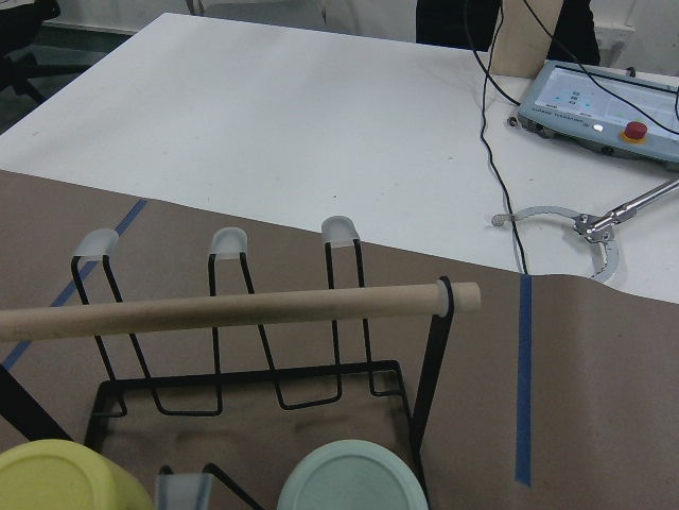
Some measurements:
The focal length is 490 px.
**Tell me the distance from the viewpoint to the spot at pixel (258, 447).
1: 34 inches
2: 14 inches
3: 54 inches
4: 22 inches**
2

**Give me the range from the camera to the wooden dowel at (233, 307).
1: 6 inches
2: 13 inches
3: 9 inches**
3

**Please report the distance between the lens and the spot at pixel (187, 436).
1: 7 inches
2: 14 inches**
2

